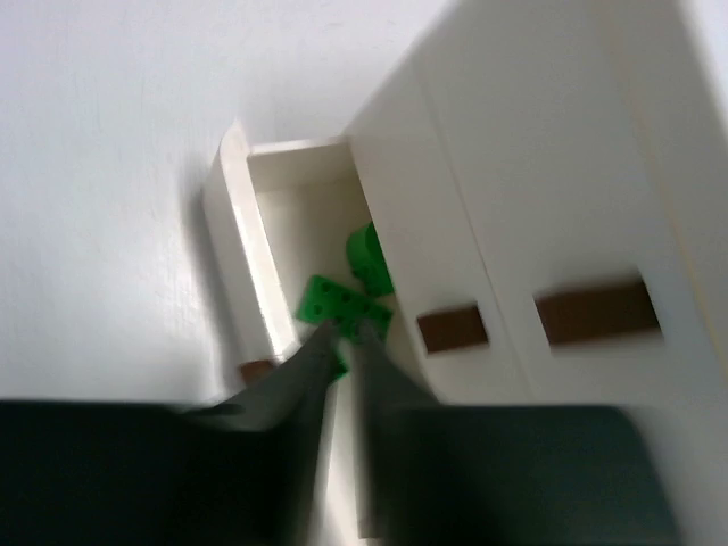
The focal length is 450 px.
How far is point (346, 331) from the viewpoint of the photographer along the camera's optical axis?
0.302m

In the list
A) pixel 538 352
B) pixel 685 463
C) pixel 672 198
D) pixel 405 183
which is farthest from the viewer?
pixel 405 183

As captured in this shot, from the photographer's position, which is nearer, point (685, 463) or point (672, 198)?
point (672, 198)

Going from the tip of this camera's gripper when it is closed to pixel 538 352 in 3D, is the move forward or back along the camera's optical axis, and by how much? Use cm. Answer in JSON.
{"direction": "forward", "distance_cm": 2.7}

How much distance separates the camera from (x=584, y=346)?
0.501 ft

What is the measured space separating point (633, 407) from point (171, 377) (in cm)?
23.8

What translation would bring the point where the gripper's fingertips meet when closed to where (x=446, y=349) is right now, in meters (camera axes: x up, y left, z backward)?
(-0.017, -0.046, -0.064)

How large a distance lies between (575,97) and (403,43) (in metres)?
0.297

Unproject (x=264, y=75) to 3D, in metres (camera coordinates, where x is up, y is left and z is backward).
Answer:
(0.151, 0.074, -0.326)

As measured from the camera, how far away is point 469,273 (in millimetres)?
198

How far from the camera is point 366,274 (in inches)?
12.16

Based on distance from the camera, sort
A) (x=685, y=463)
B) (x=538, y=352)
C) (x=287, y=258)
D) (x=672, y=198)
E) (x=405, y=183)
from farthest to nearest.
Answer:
(x=287, y=258)
(x=405, y=183)
(x=538, y=352)
(x=685, y=463)
(x=672, y=198)

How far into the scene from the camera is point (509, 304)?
18.2 centimetres

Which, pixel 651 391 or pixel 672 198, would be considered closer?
pixel 672 198

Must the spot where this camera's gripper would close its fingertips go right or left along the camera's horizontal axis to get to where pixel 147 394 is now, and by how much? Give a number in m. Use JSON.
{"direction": "left", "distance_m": 0.120}

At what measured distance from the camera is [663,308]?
0.130 meters

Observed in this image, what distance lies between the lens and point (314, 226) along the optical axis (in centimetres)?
32.0

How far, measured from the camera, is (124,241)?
0.267m

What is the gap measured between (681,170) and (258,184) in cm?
23.1

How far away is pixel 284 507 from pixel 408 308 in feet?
0.611

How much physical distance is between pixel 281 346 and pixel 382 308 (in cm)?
10.7

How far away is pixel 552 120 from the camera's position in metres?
0.142

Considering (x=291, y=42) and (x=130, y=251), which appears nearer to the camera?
(x=130, y=251)

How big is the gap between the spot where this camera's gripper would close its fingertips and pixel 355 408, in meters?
0.175

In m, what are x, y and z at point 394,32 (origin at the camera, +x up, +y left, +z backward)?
(0.216, -0.026, -0.386)

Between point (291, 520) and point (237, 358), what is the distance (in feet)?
0.738

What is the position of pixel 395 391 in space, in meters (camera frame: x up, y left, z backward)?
(-0.021, -0.006, -0.085)
